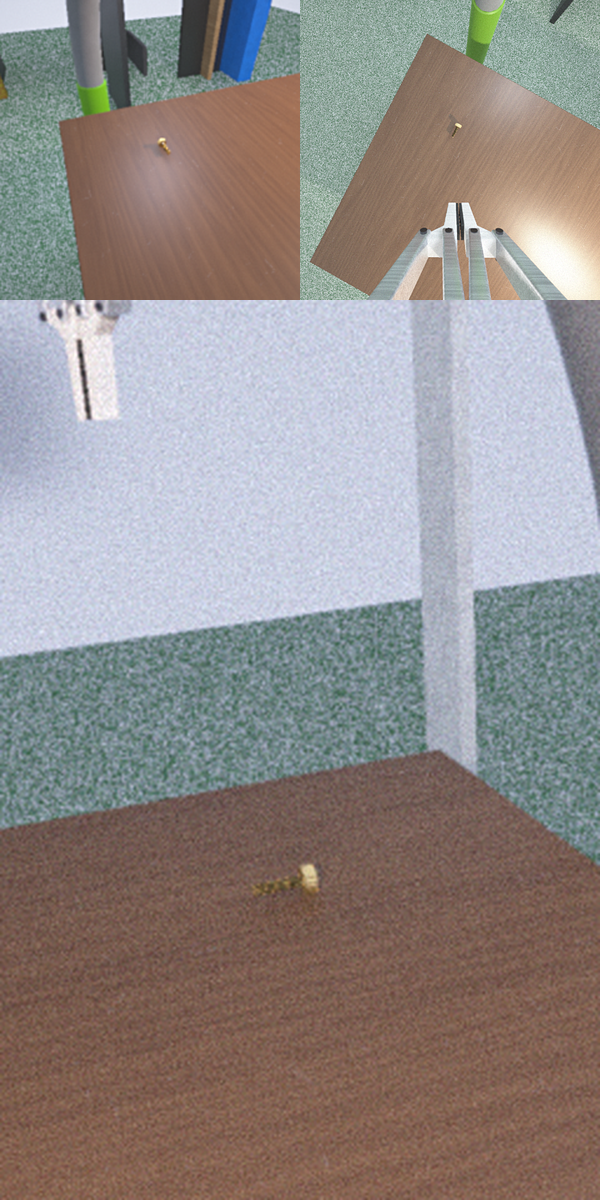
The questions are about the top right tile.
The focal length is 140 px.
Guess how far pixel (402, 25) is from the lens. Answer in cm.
~119.7 cm

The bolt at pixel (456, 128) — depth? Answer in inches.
~16.4 in

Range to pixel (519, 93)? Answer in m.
~0.418 m

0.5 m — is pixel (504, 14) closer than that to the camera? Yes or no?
no

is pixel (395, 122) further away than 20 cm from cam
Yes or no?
yes

